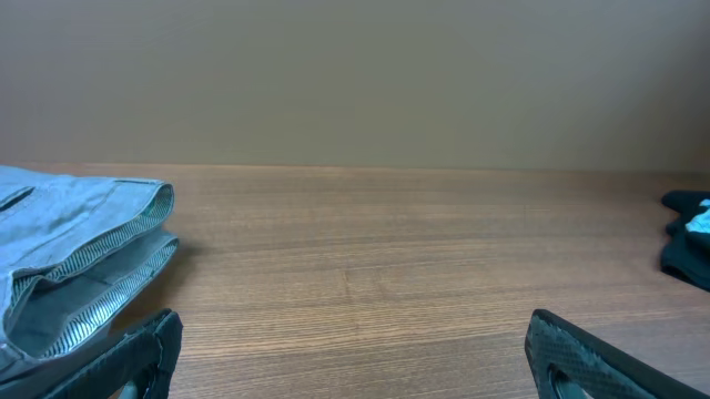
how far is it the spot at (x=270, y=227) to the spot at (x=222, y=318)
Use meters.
0.149
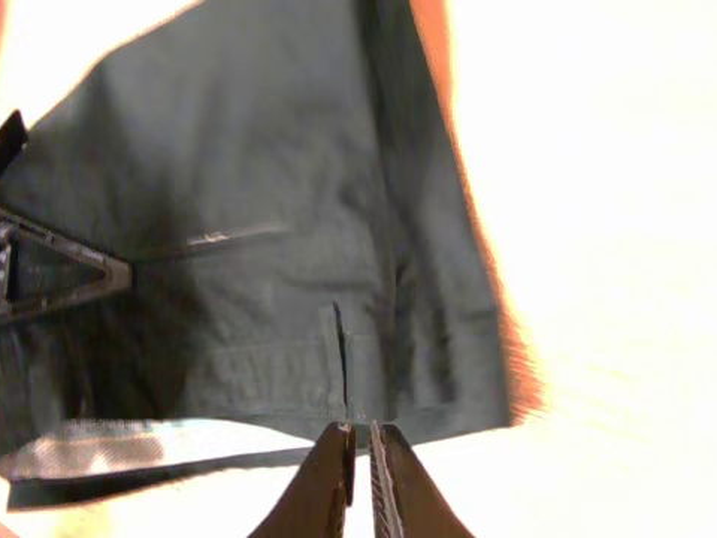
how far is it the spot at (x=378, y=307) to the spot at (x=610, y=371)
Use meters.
0.100
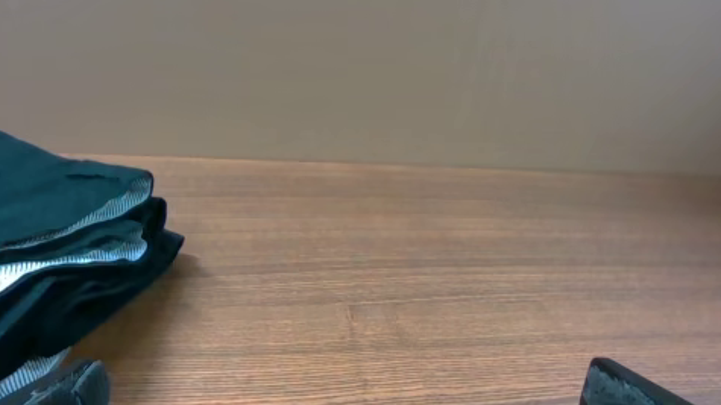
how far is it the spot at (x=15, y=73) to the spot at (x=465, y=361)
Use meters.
0.531
